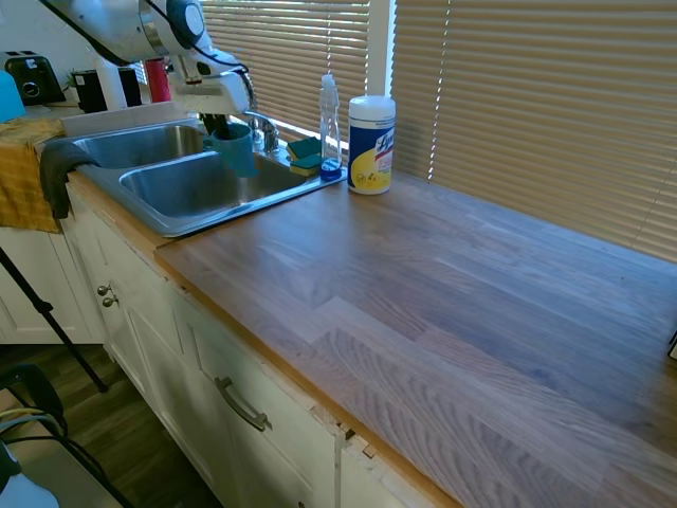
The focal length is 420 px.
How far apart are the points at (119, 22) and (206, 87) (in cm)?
18.8
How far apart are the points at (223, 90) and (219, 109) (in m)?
0.049
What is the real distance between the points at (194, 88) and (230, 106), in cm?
10.1
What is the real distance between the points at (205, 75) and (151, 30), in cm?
12.8
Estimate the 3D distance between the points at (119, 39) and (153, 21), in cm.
7.0
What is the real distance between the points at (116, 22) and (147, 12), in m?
0.055
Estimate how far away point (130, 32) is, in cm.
67.9
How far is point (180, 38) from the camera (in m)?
0.689
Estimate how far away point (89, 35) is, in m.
0.658
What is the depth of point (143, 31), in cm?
67.7
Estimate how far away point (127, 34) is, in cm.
68.0
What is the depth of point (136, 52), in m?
0.706
